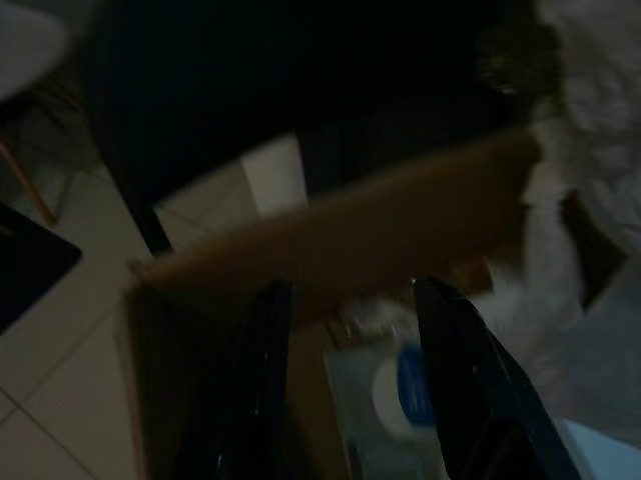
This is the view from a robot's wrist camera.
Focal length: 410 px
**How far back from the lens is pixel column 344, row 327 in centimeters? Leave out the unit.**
39.6

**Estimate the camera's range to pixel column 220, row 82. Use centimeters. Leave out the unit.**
34.9

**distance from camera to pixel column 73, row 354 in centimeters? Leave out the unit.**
87.5

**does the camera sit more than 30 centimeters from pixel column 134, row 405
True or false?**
false

